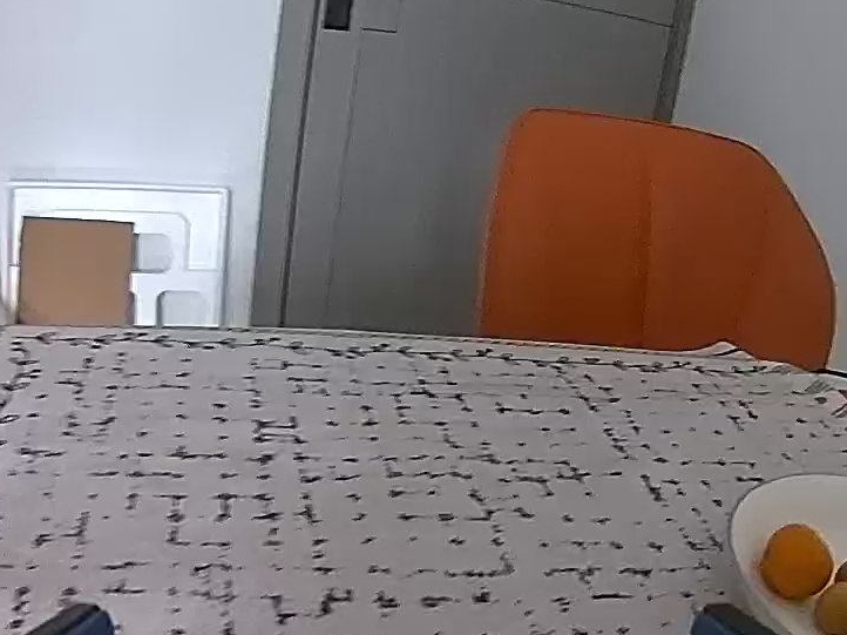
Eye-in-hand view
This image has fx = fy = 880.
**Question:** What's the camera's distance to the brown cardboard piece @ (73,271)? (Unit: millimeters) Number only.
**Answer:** 1678

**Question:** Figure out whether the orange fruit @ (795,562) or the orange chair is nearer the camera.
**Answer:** orange fruit

